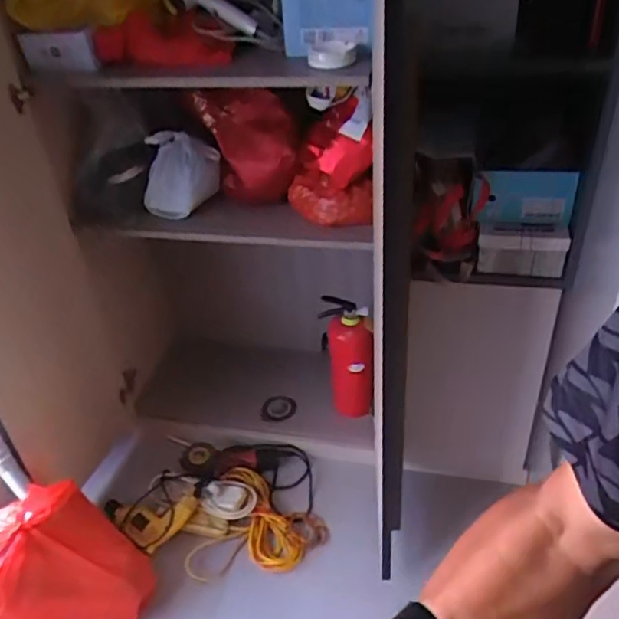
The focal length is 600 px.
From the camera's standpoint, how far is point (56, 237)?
1.432 metres

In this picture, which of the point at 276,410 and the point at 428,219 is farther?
the point at 276,410

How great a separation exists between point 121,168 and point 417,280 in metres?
0.695

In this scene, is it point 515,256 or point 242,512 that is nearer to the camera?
point 515,256

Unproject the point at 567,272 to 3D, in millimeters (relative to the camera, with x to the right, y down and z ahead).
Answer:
(527, -76, 1227)

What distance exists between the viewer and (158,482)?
5.105 ft

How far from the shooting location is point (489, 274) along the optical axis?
1.229 metres

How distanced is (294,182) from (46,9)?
56.6cm

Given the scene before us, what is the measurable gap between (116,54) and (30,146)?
10.42 inches

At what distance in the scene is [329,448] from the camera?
1672mm

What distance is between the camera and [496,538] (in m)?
0.406

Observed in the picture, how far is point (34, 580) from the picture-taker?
1183 mm

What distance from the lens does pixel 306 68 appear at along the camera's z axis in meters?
1.082

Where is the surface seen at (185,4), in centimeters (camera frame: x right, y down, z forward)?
(-23.6, -57.6, 113.6)

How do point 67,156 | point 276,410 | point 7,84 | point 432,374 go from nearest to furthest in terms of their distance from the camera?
point 7,84
point 67,156
point 432,374
point 276,410

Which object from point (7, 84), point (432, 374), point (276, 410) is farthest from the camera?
point (276, 410)

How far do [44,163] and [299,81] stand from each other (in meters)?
0.584

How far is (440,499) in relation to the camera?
1.632 meters

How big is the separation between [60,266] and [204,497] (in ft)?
2.262

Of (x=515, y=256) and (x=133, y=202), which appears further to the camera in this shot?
(x=133, y=202)

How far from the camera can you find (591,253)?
1225 millimetres

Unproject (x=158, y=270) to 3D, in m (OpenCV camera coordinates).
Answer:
(-0.390, -0.100, 1.546)

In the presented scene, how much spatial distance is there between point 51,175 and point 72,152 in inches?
2.80
